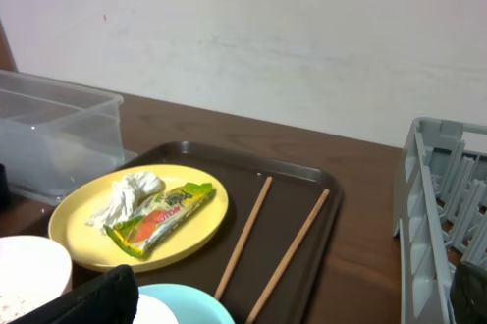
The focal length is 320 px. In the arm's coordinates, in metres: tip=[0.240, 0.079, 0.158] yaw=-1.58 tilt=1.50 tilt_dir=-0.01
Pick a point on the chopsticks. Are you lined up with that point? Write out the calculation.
Chopsticks: pixel (286, 259)
Where the gripper would land if it went straight down: below the picture
Offset right in the picture ≈ 0.003 m
Offset up in the picture ≈ 0.177 m
Picture right, in the arm's axes = (cos(yaw), sin(yaw)) = (cos(-1.58), sin(-1.58)) = (-0.009, -1.000)
Picture up, in the arm's axes = (-sin(yaw), cos(yaw)) = (1.000, -0.009)
Move = offset right · picture right + offset up · picture up = 0.003 · (-0.009, -1.000) + 0.177 · (1.000, -0.009) = (0.177, -0.005) m
Target = tip + move = (0.240, 0.079) + (0.177, -0.005) = (0.417, 0.074) m
Length of the move = √(0.177² + (-0.005)²) = 0.177 m
Lined up (within 0.02 m)? 0.177 ≥ 0.02, so no
